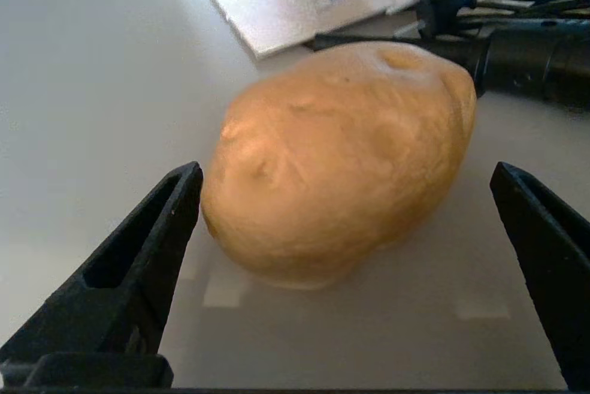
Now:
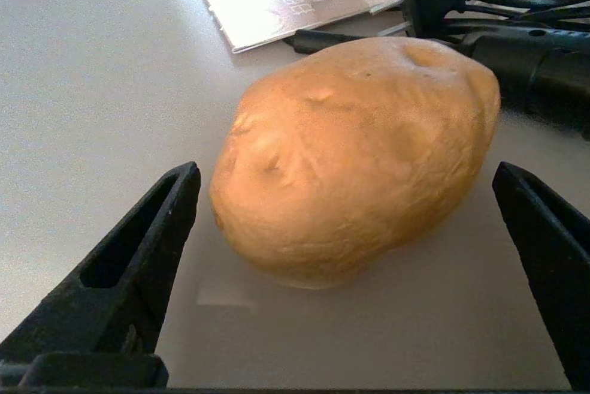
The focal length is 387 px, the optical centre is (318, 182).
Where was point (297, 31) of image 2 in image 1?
[317, 34]
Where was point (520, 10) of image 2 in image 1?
[526, 4]
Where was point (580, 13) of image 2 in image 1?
[586, 3]
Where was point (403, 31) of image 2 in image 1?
[416, 29]
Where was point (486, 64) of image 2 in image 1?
[502, 55]
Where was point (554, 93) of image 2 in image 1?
[570, 78]
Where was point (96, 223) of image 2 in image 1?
hidden
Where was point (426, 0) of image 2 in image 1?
out of view
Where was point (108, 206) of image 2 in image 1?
hidden
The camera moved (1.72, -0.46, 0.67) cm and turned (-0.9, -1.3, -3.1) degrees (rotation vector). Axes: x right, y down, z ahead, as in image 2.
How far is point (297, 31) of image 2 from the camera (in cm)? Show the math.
Match in image 1: (317, 34)
Lens distortion: small
With the camera's turn undone = (317, 34) rotated by (0.9, 1.3, 3.1) degrees = (334, 27)
Disparity in x = 334 - 297 = 37 px
Pixels from centre = 334 - 318 = 16 px
Depth = (focal length * move right - pixels from centre * move ahead) / disparity = (387 * 1.72 - 16 * 0.67) / 37 = (665.64 - 10.72) / 37 = 654.92 / 37 = 17.7 cm
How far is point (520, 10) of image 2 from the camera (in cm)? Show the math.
Match in image 1: (526, 4)
Lens distortion: small
With the camera's turn undone = (526, 4) rotated by (0.9, 1.3, 3.1) degrees = (549, 6)
Disparity in x = 549 - 520 = 29 px
Pixels from centre = 549 - 318 = 231 px
Depth = (focal length * move right - pixels from centre * move ahead) / disparity = (387 * 1.72 - 231 * 0.67) / 29 = (665.64 - 154.77) / 29 = 510.87 / 29 = 17.6 cm
